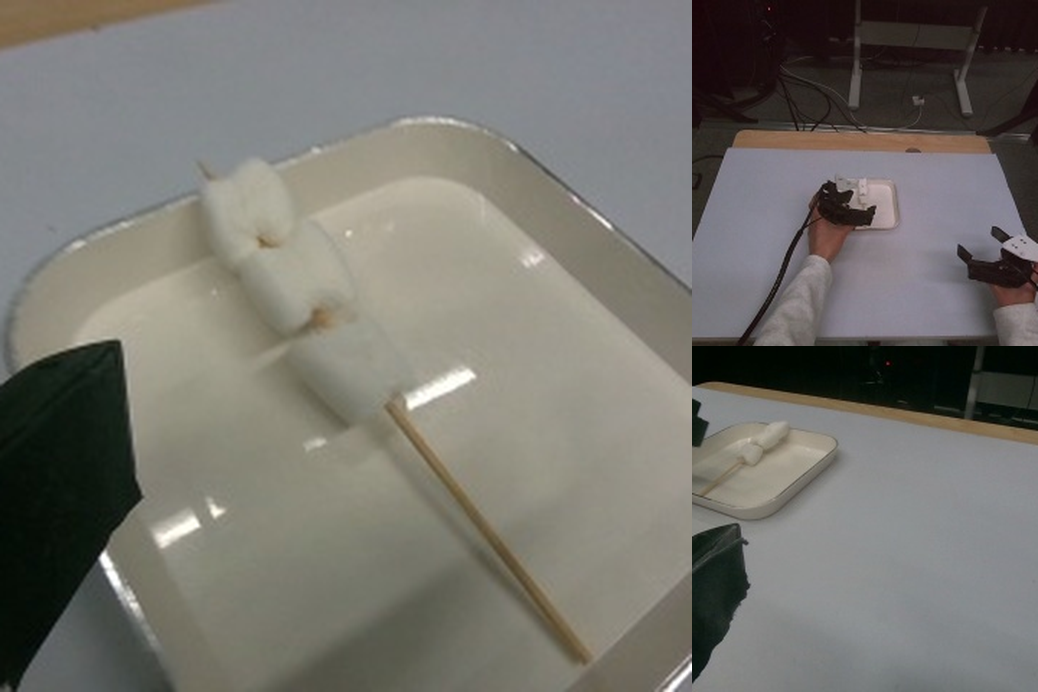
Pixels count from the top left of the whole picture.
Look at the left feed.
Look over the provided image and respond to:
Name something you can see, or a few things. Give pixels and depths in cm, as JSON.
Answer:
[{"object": "marshmallow skewer", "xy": [327, 327], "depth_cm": 15.0}, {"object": "tray", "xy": [673, 309], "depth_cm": 16.3}]

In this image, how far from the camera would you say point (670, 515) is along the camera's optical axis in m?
0.144

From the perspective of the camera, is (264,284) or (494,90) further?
(494,90)

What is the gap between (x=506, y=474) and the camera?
147mm

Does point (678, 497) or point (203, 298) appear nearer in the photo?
point (678, 497)

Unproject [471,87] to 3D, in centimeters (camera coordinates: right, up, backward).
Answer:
(4.8, 9.9, -23.8)

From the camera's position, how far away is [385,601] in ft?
0.421

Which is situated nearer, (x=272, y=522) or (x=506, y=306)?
(x=272, y=522)

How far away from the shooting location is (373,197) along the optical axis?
19.4cm

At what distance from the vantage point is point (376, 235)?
0.186 m

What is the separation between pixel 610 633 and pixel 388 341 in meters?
0.079

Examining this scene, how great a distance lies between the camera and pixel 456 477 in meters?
0.145

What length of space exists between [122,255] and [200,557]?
7.8 centimetres

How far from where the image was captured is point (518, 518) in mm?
141

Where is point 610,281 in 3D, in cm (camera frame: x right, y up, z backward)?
(7.4, 1.8, -17.4)

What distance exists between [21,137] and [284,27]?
4.37 inches

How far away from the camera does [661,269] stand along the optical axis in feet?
0.537

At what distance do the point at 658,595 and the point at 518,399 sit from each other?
2.10 inches
